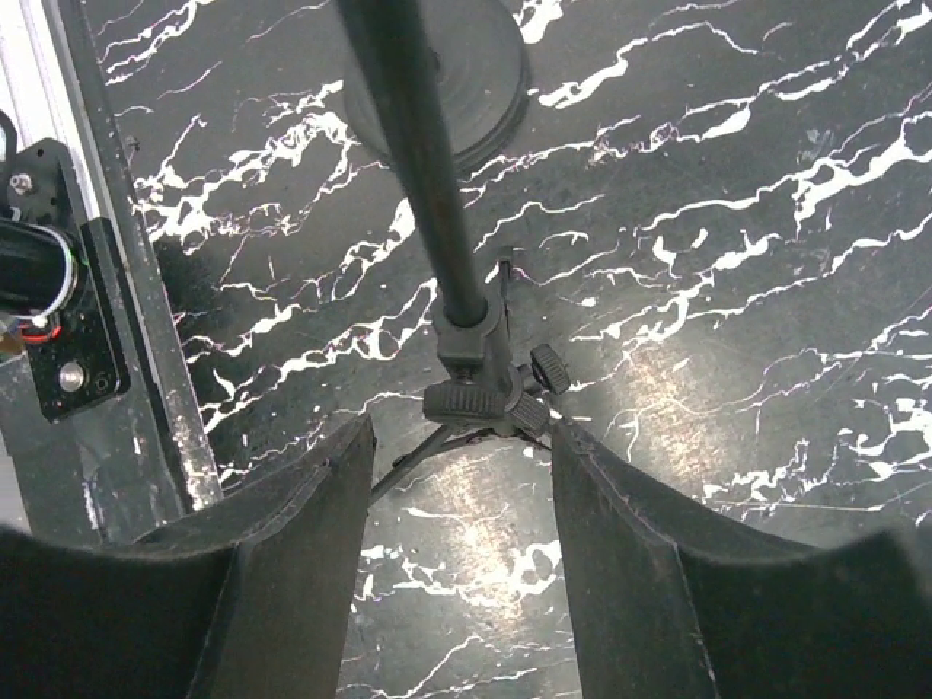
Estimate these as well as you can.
[request] Along the approach vector, what's the offset from the TCP to the round-based stand located at column 474, row 37?
[A] 78.1 cm
[B] 15.8 cm
[C] 26.9 cm
[D] 45.8 cm
[reply] C
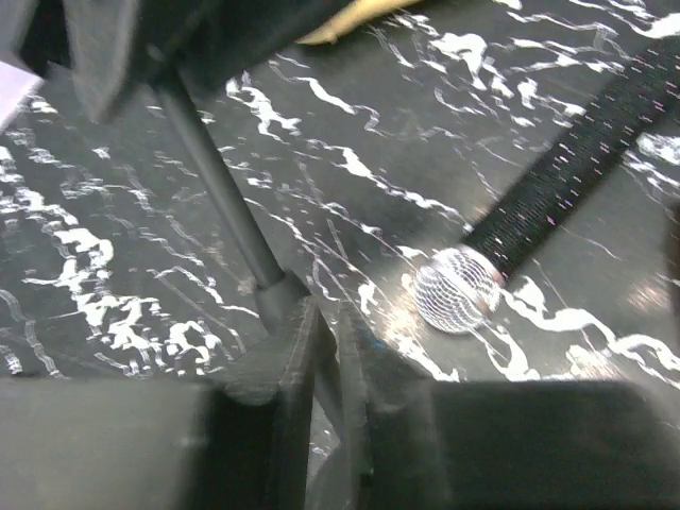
[request] Along the approach vector, what's the offset from the TCP to the microphone?
[A] 5.9 cm
[B] 9.1 cm
[reply] A
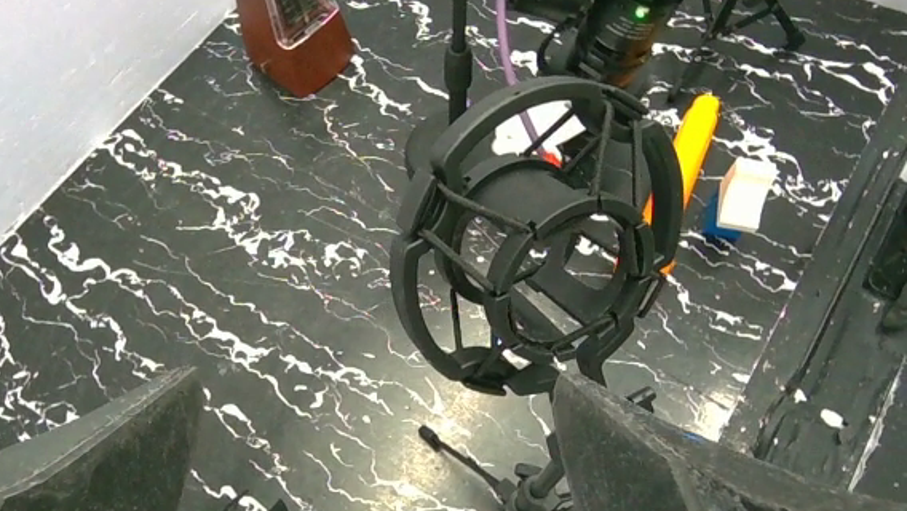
[request] Along the approach vector, what's the offset from the TCP to the shock-mount stand located at column 529, row 497?
[A] 10.3 cm
[B] 4.1 cm
[C] 16.3 cm
[D] 6.5 cm
[reply] A
